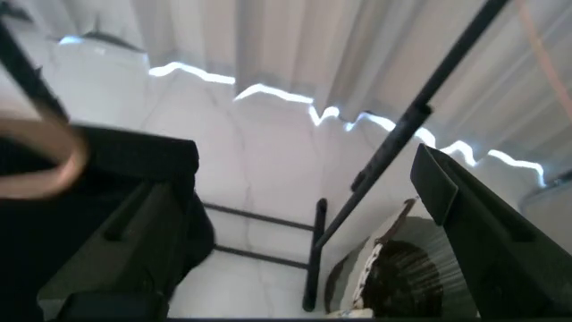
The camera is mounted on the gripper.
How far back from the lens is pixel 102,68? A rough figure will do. The camera is 1.35 metres from pixel 102,68.
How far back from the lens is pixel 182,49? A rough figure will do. The camera is 1.38 metres from pixel 182,49.
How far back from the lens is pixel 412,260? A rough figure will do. The camera is 0.98 metres from pixel 412,260.
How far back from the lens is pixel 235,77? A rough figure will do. The camera is 1.36 metres from pixel 235,77.
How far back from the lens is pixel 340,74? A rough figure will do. The camera is 1.24 metres from pixel 340,74.
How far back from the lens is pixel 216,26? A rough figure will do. The camera is 1.23 metres from pixel 216,26.
